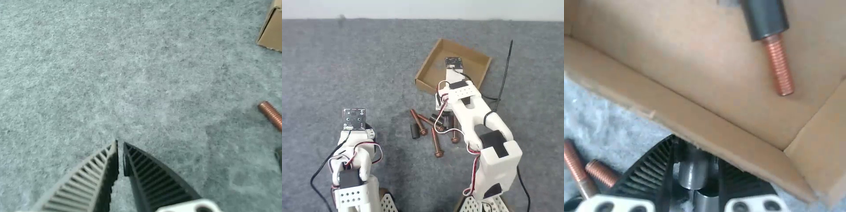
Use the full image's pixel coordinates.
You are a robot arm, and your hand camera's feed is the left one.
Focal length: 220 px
Q: What's the z-distance of the copper bolt at (278,121) from the camera, in centimetres?
A: 16.4 centimetres
Q: Which object has the greater depth, pixel (13,203) or the grey carpet at (133,66)?
A: the grey carpet at (133,66)
Q: What's the distance from my viewpoint to pixel (22,110), in centimetres?
A: 19.5 centimetres
Q: I want to know how far the cardboard box at (280,29) is from the camera. Report lengths in centimetres.
A: 18.8 centimetres
Q: Please tell me the depth of pixel (86,118) as seen from the camera. Report lengths in centimetres.
A: 18.7 centimetres
Q: Looking at this photo, what's the depth of pixel (8,174), in centimetres?
A: 17.3 centimetres
Q: Guess how far pixel (178,17) is from the lens. Report lengths in centimetres.
A: 22.0 centimetres
